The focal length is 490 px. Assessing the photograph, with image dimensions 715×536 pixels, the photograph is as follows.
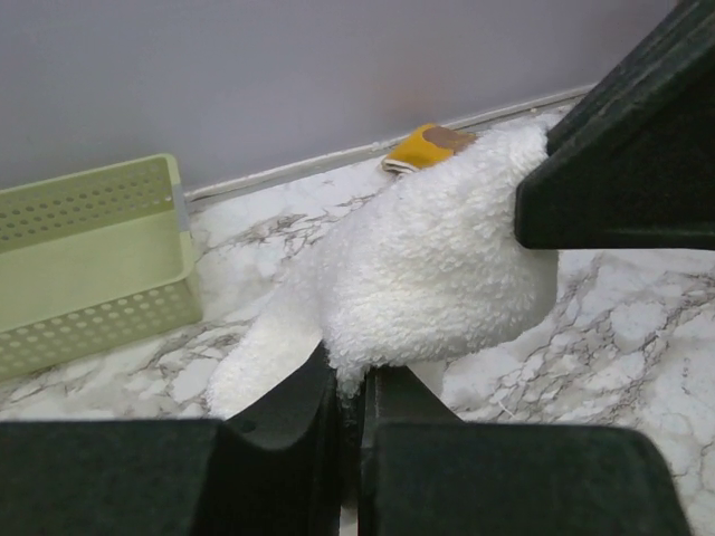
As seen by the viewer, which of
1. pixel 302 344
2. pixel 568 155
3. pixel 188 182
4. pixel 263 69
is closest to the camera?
pixel 568 155

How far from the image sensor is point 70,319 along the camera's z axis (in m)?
0.465

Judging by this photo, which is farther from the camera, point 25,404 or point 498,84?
point 498,84

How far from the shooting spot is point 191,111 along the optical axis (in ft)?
1.960

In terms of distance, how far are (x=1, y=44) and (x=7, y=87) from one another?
45 millimetres

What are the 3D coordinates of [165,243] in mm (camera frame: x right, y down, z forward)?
(-236, -29, 609)

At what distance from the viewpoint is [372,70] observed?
0.644 meters

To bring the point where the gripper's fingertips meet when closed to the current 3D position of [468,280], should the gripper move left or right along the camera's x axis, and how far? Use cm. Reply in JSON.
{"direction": "right", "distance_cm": 2.3}

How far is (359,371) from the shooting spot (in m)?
0.102

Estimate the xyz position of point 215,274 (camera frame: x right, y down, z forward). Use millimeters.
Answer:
(-167, 7, 580)

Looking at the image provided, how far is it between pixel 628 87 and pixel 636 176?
0.048ft

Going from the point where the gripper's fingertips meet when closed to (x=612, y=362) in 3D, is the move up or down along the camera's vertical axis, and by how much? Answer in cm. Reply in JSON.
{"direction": "down", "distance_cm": 7.6}

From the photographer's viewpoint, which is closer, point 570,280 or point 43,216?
point 570,280

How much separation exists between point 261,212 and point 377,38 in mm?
266

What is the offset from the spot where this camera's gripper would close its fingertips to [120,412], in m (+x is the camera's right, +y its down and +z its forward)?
(-0.230, 0.120, 0.328)

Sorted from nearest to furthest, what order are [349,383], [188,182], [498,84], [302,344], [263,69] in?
[349,383]
[302,344]
[263,69]
[188,182]
[498,84]

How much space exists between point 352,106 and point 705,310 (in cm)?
50.0

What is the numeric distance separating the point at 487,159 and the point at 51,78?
57.6 centimetres

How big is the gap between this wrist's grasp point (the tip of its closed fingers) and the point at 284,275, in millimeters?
432

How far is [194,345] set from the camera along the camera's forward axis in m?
0.519

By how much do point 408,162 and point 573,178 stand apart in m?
0.580

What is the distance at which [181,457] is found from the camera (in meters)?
0.033

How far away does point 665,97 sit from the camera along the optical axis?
7.0 centimetres

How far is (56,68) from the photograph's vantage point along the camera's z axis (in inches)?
20.28

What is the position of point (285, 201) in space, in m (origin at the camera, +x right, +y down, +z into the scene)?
(-0.095, -0.088, 0.653)

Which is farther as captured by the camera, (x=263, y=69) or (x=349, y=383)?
(x=263, y=69)

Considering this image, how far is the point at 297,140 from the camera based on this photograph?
0.681 metres
